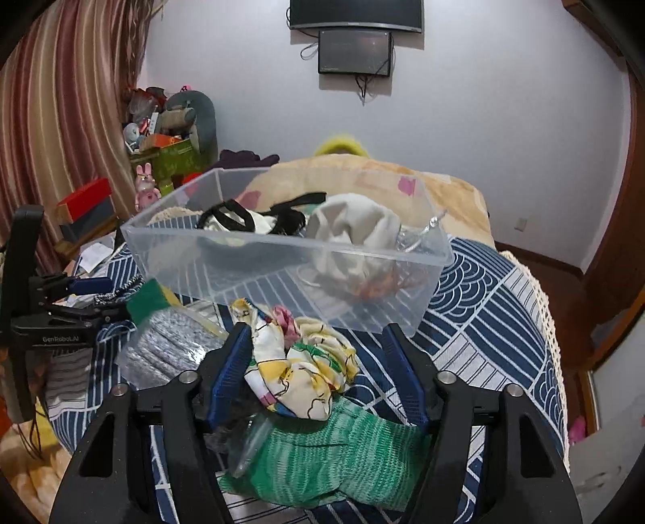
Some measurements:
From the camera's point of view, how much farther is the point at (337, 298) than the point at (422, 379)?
~8.4 cm
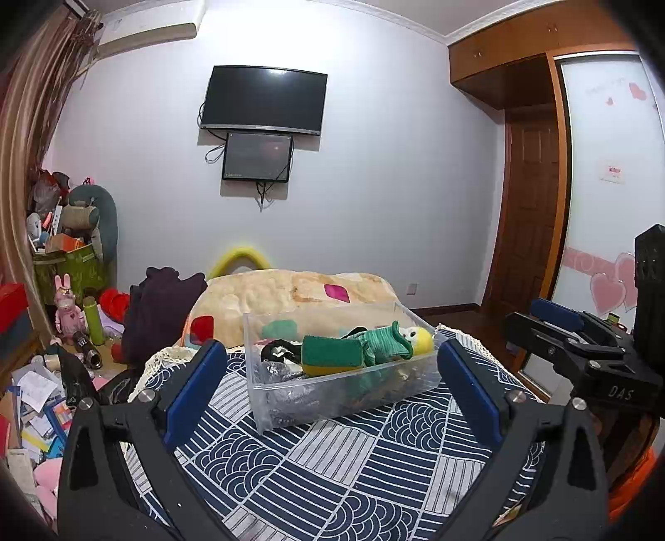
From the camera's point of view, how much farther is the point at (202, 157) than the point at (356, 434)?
~105.2 cm
